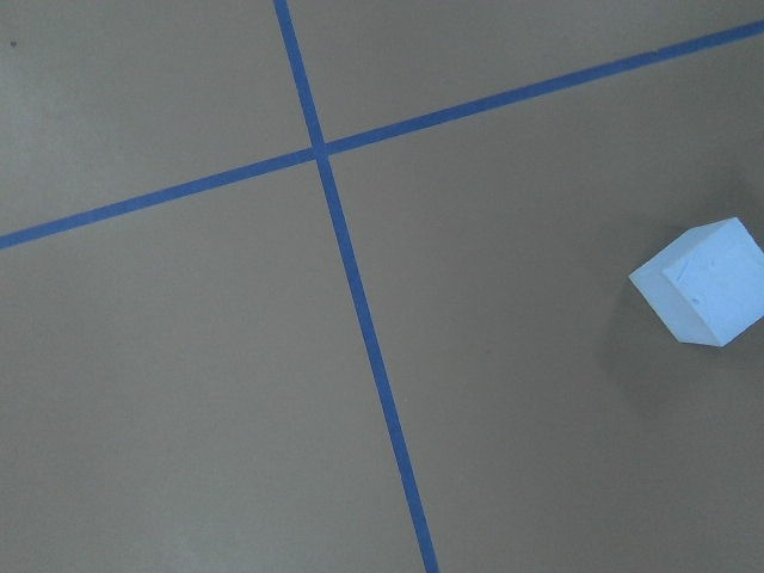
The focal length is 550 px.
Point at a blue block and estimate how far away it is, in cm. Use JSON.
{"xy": [704, 283], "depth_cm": 35.6}
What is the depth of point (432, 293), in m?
0.42
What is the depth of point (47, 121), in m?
0.43
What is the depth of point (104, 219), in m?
0.43
